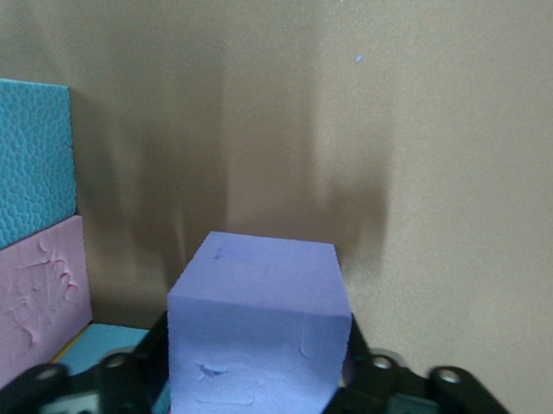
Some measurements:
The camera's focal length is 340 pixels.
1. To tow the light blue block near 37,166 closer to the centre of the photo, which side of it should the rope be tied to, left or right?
Right.
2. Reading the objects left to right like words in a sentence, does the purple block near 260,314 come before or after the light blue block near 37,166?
After.
